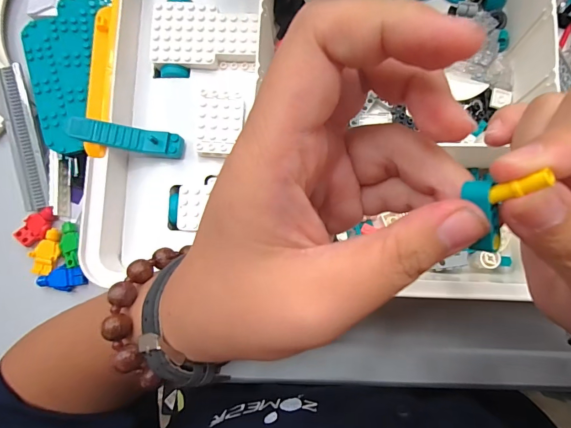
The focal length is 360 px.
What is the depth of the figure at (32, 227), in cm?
30.8
